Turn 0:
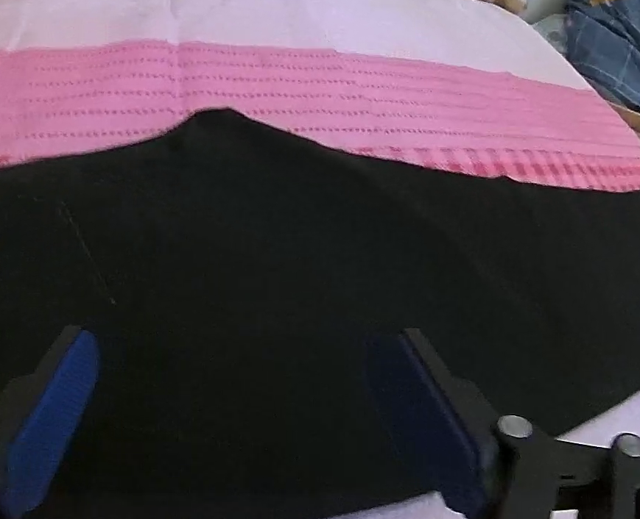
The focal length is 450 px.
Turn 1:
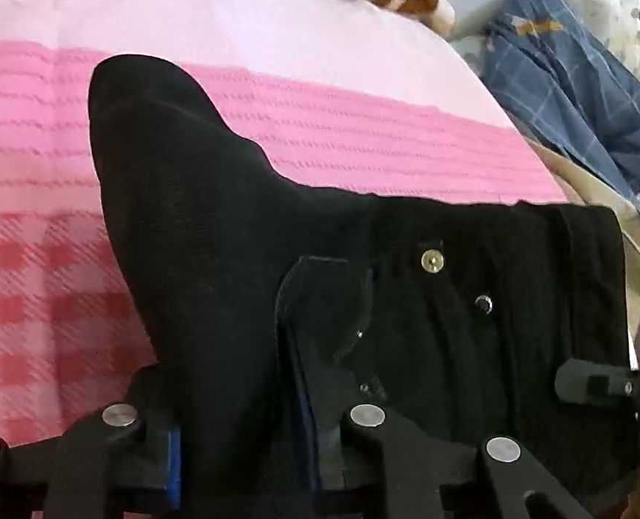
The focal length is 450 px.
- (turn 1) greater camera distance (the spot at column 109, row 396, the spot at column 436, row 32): the spot at column 436, row 32
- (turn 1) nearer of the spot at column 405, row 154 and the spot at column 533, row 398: the spot at column 533, row 398
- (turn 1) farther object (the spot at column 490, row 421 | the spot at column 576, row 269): the spot at column 576, row 269
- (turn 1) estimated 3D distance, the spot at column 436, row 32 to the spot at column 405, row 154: 40 cm
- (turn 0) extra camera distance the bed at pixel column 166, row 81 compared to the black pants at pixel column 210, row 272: 9 cm
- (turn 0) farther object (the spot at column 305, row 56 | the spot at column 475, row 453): the spot at column 305, row 56
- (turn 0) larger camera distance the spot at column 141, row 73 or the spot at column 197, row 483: the spot at column 141, row 73
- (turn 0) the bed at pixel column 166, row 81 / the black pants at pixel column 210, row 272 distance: 18 cm
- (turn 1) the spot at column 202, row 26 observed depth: 33 cm
